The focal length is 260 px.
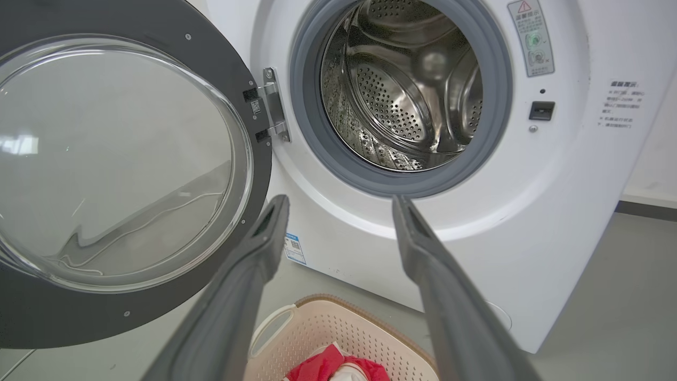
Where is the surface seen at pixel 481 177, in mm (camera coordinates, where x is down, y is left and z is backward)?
(-19, -209, -389)

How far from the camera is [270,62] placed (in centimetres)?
46.4

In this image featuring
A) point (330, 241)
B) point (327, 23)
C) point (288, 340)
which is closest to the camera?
point (327, 23)

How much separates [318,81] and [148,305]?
0.463 m

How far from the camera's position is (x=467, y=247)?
44.0 centimetres

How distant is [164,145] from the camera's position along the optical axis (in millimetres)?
377

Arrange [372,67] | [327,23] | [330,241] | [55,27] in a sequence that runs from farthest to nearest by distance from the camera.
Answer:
[372,67]
[330,241]
[327,23]
[55,27]

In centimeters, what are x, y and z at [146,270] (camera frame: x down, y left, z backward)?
(12.4, 29.9, -40.1)

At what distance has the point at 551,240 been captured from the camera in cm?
36.4

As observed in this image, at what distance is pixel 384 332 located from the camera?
458 millimetres

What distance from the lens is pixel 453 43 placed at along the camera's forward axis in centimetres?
62.6

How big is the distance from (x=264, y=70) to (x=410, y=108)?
17.66 inches

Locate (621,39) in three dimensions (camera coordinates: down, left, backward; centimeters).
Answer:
(-14.1, -26.4, -23.1)

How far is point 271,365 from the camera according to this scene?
0.481 meters

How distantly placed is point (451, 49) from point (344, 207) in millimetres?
470

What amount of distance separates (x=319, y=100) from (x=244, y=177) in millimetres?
201

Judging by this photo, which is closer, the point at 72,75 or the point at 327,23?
the point at 72,75

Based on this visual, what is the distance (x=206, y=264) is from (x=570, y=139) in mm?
559

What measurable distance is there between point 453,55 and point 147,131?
26.28 inches

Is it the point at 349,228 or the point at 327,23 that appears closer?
the point at 327,23

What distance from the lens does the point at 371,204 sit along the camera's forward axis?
0.517 meters

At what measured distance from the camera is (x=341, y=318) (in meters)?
0.520

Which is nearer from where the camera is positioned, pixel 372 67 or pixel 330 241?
pixel 330 241
